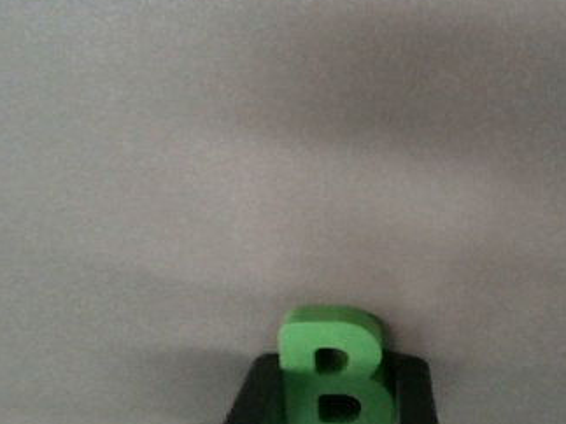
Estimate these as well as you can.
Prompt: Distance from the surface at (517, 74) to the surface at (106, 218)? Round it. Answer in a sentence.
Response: Going straight from the surface at (106, 218) to the surface at (517, 74) covers 9cm.

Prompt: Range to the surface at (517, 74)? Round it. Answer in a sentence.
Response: From the look of it, the surface at (517, 74) is 13cm from the camera.

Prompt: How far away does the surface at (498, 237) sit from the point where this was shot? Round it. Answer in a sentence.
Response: Seen from the camera, the surface at (498, 237) lies at a depth of 14cm.

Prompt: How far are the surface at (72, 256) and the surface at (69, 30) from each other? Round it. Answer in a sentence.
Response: The Euclidean distance from the surface at (72, 256) to the surface at (69, 30) measures 5cm.

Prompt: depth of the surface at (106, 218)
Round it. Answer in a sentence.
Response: From the lens, the surface at (106, 218) is about 15cm away.

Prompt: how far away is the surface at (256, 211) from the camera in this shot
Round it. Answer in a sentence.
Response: Relative to the camera, the surface at (256, 211) sits at a depth of 15cm.

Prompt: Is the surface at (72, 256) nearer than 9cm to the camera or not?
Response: No.

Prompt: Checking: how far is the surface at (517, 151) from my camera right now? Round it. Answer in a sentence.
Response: The surface at (517, 151) sits 13cm from the camera.

